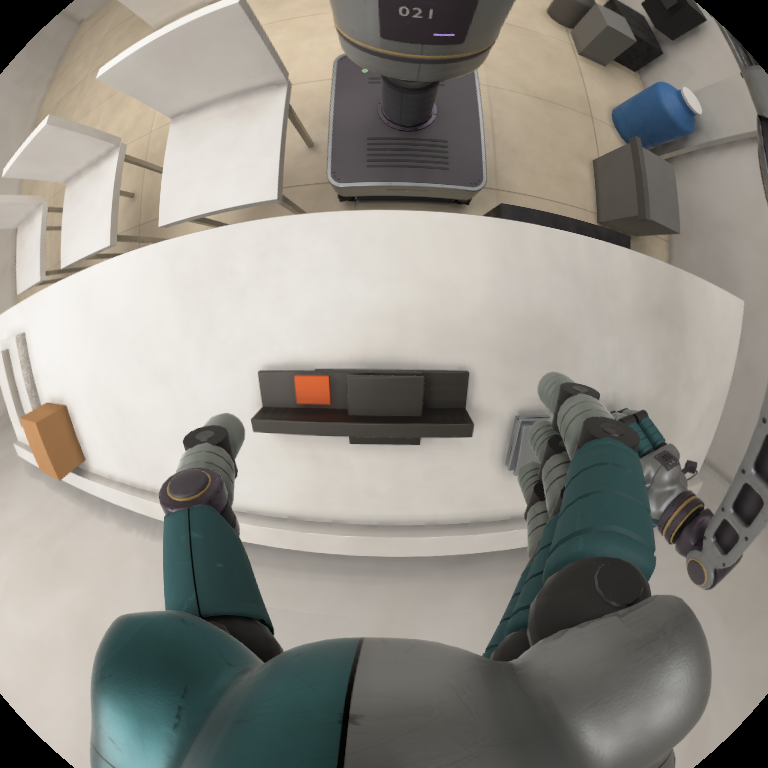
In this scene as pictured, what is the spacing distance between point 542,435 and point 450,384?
1.016 ft

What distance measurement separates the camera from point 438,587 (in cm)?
57.6

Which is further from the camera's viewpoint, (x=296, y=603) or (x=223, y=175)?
(x=223, y=175)

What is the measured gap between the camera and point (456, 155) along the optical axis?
2.501ft

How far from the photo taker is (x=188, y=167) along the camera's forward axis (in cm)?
60.7

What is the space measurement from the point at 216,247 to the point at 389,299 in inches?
12.62

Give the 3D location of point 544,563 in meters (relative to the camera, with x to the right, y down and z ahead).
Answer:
(0.060, 0.067, 0.085)

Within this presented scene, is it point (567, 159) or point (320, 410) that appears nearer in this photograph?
point (320, 410)

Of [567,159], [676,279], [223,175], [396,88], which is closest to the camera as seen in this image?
[676,279]

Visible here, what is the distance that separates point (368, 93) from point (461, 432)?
112.0 centimetres

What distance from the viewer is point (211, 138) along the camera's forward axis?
57.8cm

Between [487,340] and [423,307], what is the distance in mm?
121

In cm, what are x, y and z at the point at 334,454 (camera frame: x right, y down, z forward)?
(-9.5, 13.5, 55.2)

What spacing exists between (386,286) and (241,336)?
26.6cm

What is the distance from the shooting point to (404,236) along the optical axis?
1.381 feet

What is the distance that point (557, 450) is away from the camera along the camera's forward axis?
0.154m

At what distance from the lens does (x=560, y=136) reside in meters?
0.892

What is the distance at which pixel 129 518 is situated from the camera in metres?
0.653

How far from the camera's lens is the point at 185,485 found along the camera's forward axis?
10.8cm

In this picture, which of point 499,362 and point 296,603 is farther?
point 296,603

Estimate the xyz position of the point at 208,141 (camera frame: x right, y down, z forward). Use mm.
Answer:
(-538, -743, 581)

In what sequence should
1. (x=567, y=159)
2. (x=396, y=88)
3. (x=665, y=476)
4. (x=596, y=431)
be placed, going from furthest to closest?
(x=567, y=159), (x=396, y=88), (x=665, y=476), (x=596, y=431)

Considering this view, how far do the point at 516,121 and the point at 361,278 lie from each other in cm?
130.4
